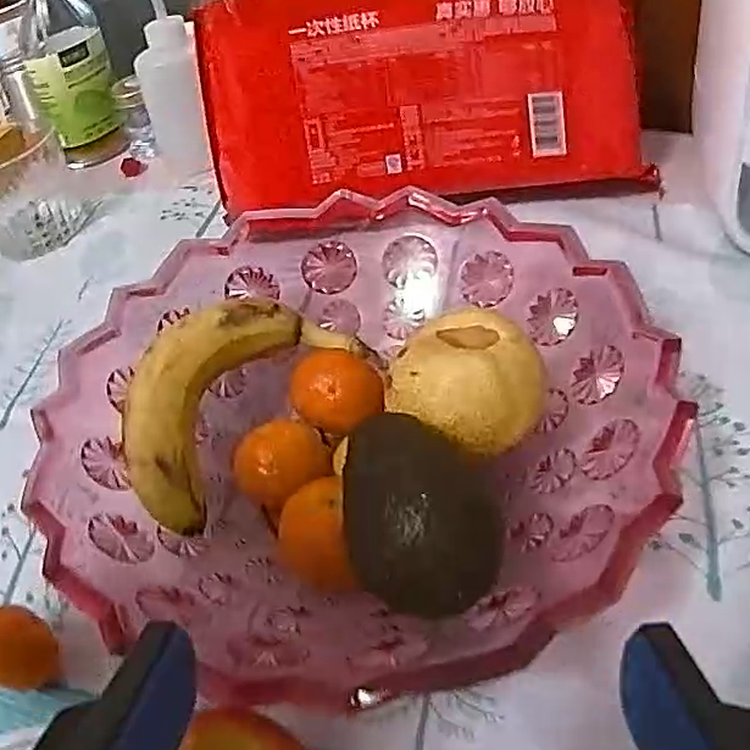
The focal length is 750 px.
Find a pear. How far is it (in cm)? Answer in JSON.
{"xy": [473, 377], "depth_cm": 29.1}
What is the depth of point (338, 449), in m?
0.332
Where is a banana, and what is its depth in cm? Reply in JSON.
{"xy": [175, 401], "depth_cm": 31.4}
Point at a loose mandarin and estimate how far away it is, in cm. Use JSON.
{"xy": [16, 646], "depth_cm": 27.0}
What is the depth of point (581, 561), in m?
0.252
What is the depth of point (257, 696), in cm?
21.7
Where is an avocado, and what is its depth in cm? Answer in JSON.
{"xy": [421, 517], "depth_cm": 24.8}
